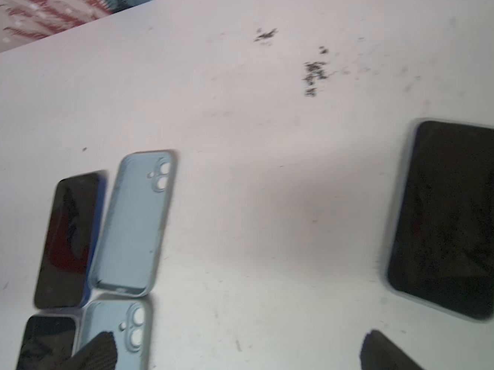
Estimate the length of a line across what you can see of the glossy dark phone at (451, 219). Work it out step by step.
Physical size ≈ 14.4 cm
Endpoints: (438, 304), (466, 125)
Apparent size = √((466 - 438)² + (304 - 125)²) = 181 px
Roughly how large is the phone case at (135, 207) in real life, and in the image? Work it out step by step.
Physical size ≈ 15.7 cm
Endpoints: (119, 294), (146, 152)
Apparent size = √((146 - 119)² + (294 - 152)²) = 145 px
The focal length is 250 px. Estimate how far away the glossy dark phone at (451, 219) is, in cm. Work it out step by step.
Depth = focal length × physical size / apparent size = 250 × 14.4 / 181 = 19.9 cm
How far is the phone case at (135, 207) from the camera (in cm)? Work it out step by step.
Depth = focal length × physical size / apparent size = 250 × 15.7 / 145 = 27.1 cm
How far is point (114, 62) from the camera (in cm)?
39.0
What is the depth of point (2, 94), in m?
0.443
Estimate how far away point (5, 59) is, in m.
0.480
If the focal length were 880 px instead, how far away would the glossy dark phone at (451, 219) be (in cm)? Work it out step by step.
Depth = focal length × physical size / apparent size = 880 × 14.4 / 181 = 70.0 cm
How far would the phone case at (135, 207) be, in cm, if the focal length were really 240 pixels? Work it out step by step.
Depth = focal length × physical size / apparent size = 240 × 15.7 / 145 = 26.0 cm
